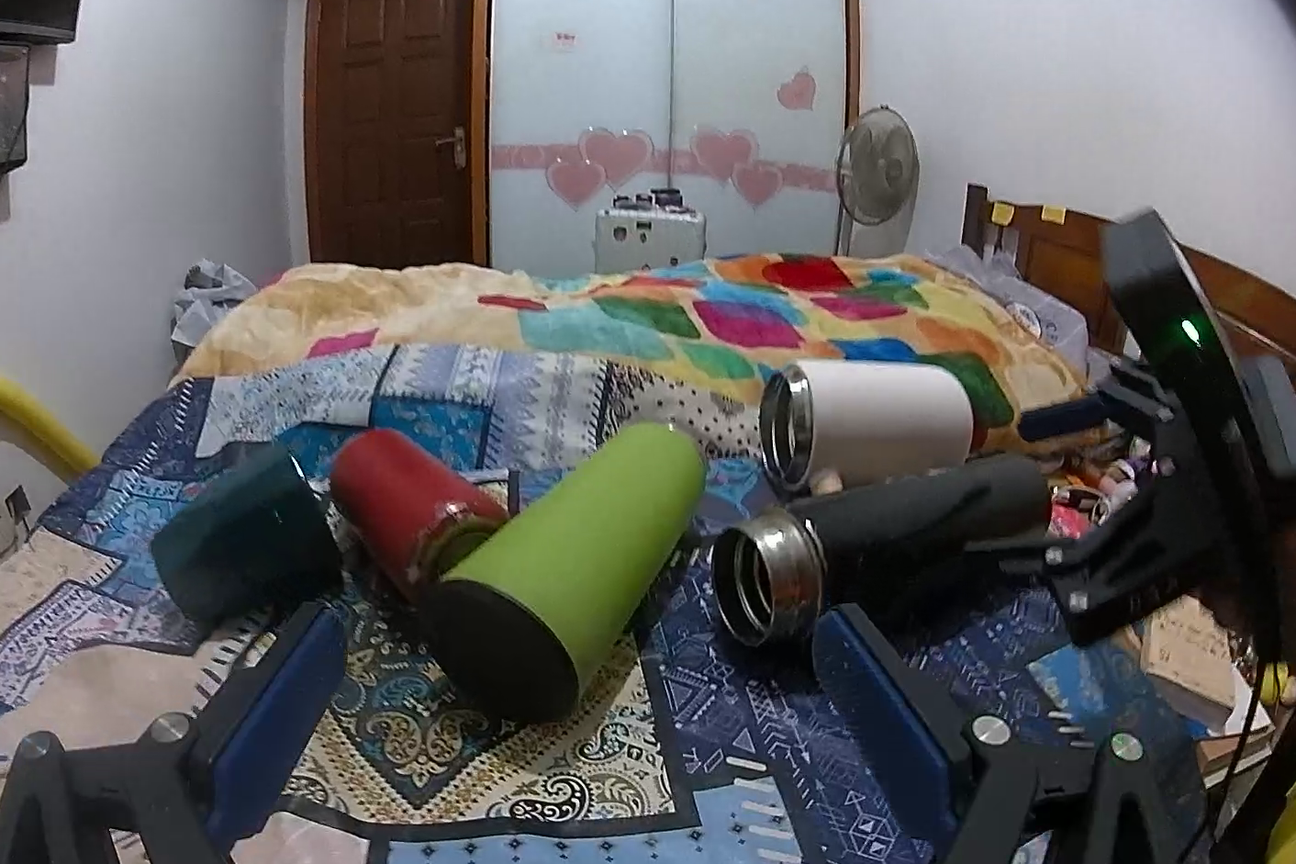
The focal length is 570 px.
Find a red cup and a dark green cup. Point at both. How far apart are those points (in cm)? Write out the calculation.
Red cup: at (416, 513), depth ≈ 22.9 cm
Dark green cup: at (246, 541), depth ≈ 21.8 cm
Gap in the image plane ≈ 8.2 cm
Depth gap = 22.9 - 21.8 = 1.1 cm
Straight-line distance = √(gap in the image plane² + depth gap²) = √(8.2² + 1.1²) = 8.3 cm
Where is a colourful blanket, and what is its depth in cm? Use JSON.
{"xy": [765, 316], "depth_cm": 82.9}
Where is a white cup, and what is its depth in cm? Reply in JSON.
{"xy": [870, 421], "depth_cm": 30.2}
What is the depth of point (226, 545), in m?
0.213
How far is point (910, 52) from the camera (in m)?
1.405
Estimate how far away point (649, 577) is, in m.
0.228
